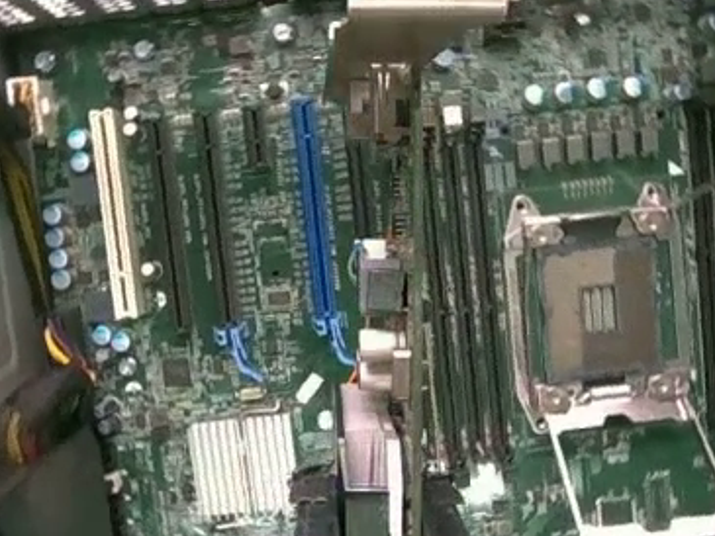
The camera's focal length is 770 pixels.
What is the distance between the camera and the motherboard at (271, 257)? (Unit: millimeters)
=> Maybe 325 millimeters.
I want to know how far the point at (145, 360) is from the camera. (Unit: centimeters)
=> It's about 32.6 centimeters away.
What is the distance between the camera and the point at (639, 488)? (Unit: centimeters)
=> The camera is 34.0 centimeters from the point at (639, 488).
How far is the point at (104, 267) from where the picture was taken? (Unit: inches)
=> It's roughly 12.7 inches from the lens.
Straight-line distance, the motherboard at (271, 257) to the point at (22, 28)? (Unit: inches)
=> approx 5.4 inches
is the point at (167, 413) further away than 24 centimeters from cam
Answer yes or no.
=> Yes
